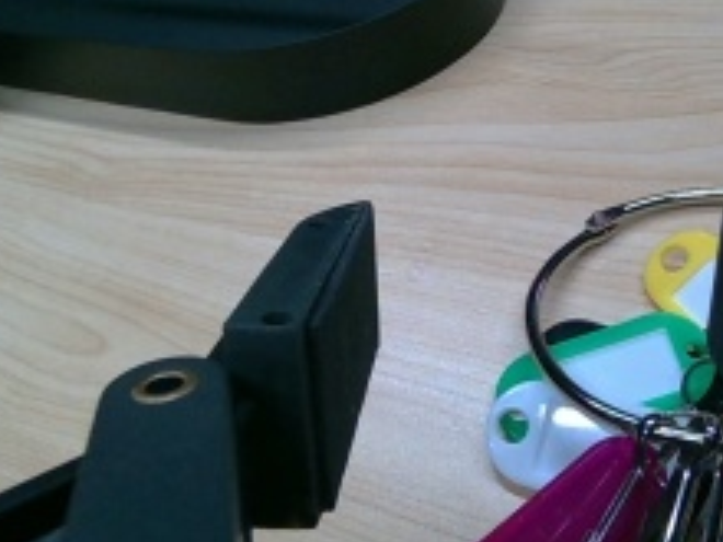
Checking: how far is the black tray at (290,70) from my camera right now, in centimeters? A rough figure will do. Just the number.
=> 24
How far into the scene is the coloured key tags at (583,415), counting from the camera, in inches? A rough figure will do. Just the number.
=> 6
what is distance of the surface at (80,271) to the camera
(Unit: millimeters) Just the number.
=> 231
